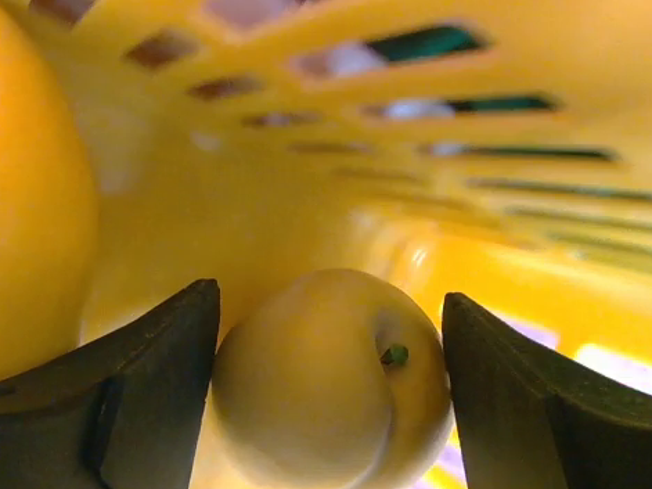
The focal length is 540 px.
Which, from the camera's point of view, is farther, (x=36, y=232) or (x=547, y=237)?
(x=547, y=237)

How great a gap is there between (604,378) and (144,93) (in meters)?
0.11

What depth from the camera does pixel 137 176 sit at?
0.14 meters

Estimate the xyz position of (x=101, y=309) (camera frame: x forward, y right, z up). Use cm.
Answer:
(14.4, -6.0, -1.7)

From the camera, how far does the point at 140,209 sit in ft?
0.47

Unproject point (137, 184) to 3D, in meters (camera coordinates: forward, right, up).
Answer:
(0.140, -0.049, 0.015)

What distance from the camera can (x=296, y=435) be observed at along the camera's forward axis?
0.11 m

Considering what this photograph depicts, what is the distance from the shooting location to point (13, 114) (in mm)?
86

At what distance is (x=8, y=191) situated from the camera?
0.09 meters

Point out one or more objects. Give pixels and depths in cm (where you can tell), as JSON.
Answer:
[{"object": "pale yellow round fruit", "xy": [323, 402], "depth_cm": 11.4}, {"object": "basket wall", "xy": [572, 18]}]

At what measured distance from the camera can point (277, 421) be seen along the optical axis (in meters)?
0.12

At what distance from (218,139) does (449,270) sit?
0.09 meters

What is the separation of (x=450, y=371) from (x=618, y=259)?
0.05 m

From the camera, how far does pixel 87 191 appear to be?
9.9cm

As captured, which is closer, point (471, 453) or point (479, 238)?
point (471, 453)

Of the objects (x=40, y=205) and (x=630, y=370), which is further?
(x=630, y=370)

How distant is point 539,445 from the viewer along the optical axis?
0.258 feet

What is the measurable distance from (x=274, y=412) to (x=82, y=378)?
4.5 cm
